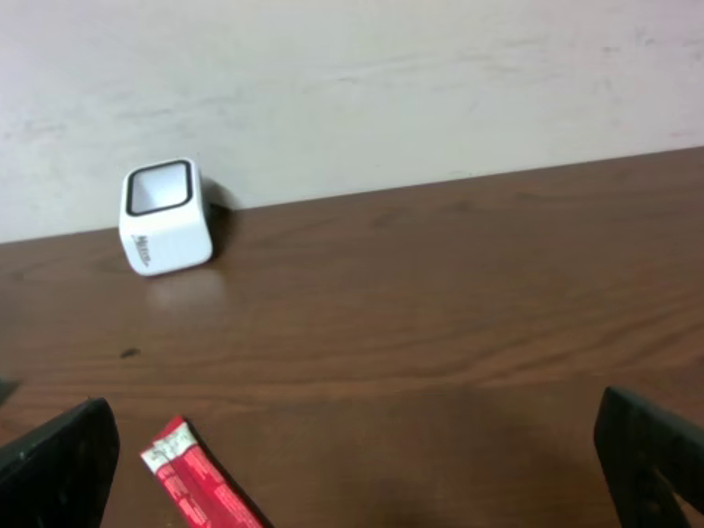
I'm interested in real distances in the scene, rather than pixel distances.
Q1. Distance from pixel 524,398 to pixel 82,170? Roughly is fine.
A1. 23 in

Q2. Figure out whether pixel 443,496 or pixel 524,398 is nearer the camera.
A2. pixel 443,496

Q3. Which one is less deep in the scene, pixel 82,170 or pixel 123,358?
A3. pixel 123,358

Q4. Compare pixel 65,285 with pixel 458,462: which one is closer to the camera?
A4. pixel 458,462

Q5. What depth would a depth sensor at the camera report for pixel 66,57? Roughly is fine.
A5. 21 in

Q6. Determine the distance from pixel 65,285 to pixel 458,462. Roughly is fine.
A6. 18 in

